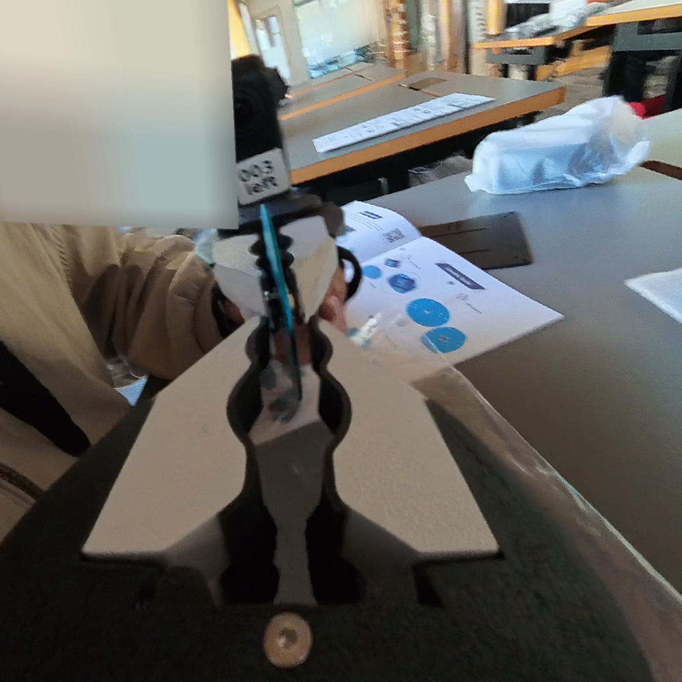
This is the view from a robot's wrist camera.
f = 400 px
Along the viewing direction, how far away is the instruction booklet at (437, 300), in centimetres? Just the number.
39.3

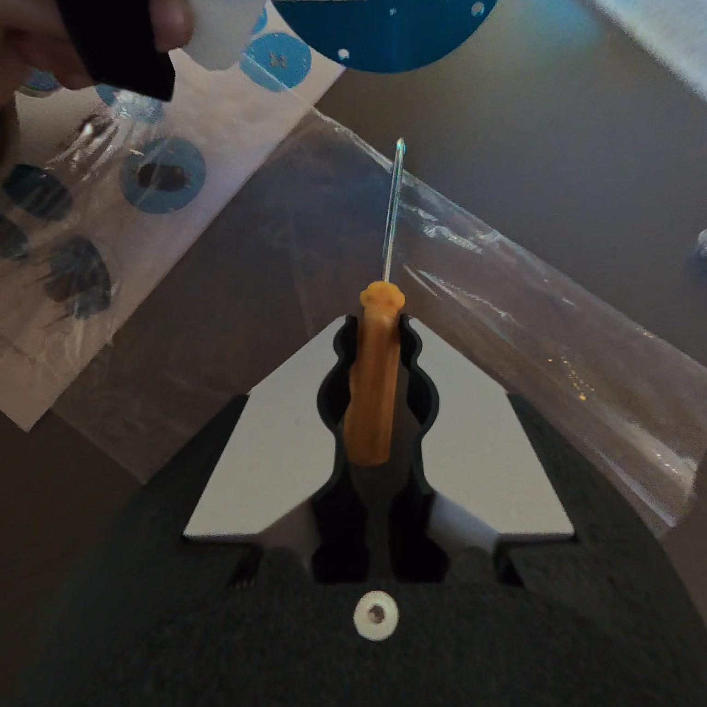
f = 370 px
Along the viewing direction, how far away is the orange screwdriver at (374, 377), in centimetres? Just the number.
13.8

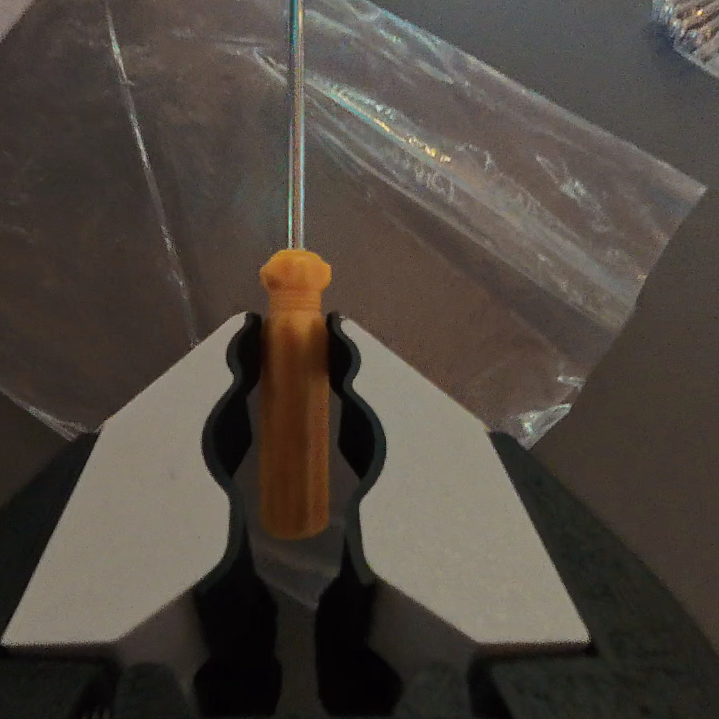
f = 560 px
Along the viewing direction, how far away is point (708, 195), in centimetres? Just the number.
18.8

